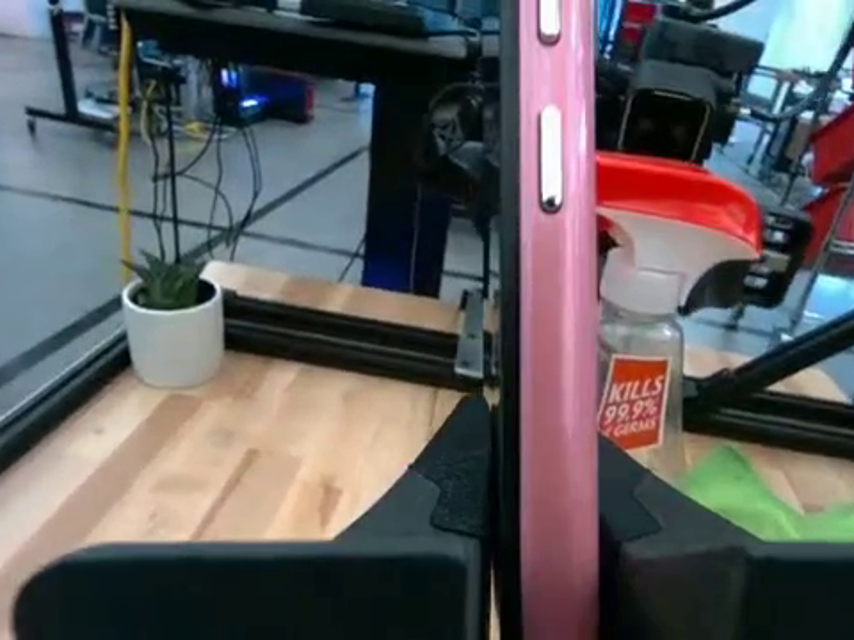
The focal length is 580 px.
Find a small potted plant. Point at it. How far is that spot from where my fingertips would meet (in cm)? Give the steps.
Where the fingertips would meet: pixel (515, 426), depth ≈ 11.0 cm
Small potted plant: pixel (169, 301), depth ≈ 46.9 cm
Forward = object depth − fingertip depth = 46.9 − 11.0 = 35.9 cm
Right of the fingertips ≈ -24.9 cm
Down from the fingertips ≈ -3.9 cm
Straight-line distance = √(forward² + right² + down²) = √(35.9² + (-24.9)² + (-3.9)²) = 43.9 cm
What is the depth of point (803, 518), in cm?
40.4
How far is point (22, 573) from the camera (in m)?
0.322
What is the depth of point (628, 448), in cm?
25.7
